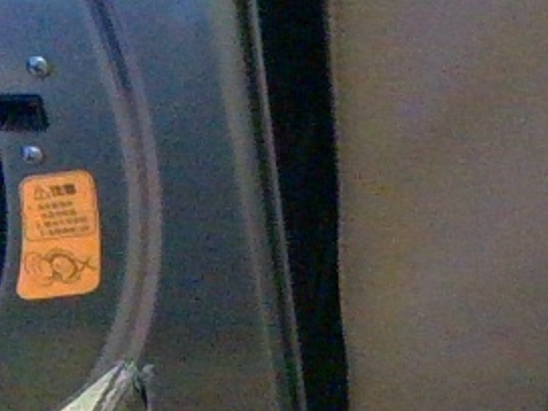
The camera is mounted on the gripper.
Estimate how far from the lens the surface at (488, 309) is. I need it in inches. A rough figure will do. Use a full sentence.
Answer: The depth of the surface at (488, 309) is 14 inches.
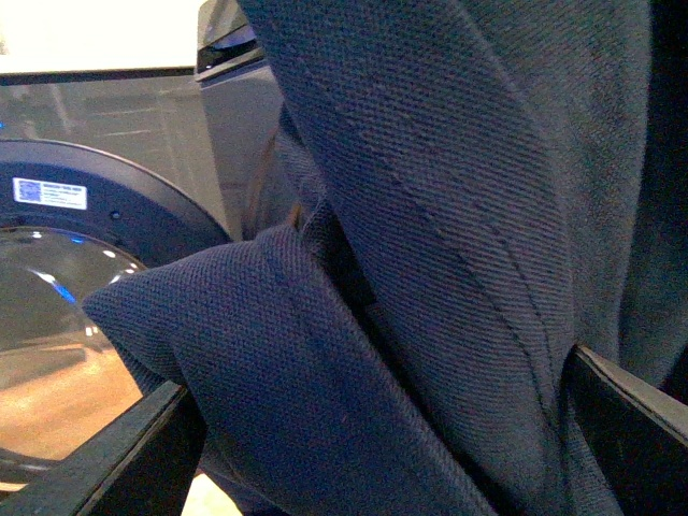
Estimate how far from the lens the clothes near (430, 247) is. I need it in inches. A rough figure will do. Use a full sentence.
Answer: The depth of the clothes near (430, 247) is 3 inches.
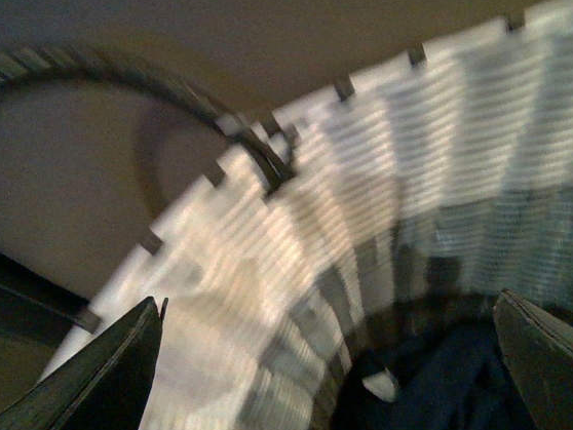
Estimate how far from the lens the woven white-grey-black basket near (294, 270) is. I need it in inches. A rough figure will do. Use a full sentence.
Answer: The depth of the woven white-grey-black basket near (294, 270) is 10 inches.
